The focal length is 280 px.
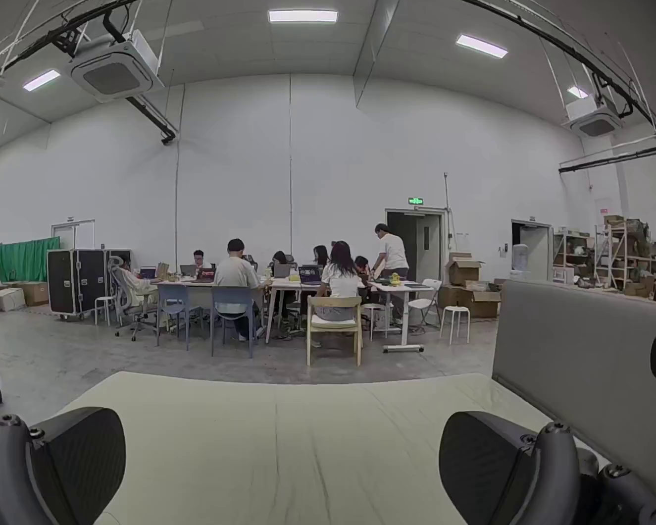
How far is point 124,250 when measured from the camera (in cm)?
516.3

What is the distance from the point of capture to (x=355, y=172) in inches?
241.19

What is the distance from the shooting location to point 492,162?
6.62m

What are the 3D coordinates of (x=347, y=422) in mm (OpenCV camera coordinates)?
(89, 593, 947)

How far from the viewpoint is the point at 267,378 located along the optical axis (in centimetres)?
237.9

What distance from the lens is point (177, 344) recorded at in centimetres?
310.5

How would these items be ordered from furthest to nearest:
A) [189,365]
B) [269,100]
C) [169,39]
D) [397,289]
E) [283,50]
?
[269,100] > [283,50] > [169,39] > [397,289] > [189,365]

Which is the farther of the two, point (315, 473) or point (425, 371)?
point (425, 371)

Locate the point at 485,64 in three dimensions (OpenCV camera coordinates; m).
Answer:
(3.957, -4.706, 5.055)

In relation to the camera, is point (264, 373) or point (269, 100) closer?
point (264, 373)

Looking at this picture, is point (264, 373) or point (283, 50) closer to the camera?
point (264, 373)

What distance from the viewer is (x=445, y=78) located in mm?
5921

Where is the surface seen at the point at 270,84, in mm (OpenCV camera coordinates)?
(-1244, -4321, 5854)

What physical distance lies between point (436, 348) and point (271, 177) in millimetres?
4681

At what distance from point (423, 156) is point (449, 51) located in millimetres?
2645

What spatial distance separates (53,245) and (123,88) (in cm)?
540.8

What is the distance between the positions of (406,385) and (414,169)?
6000mm

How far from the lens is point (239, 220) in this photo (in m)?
5.81

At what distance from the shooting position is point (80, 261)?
362.5cm

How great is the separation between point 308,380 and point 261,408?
4.775 feet

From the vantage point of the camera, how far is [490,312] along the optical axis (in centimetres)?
493.5

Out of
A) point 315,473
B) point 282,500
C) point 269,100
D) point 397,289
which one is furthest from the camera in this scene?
point 269,100

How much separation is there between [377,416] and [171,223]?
240.31 inches
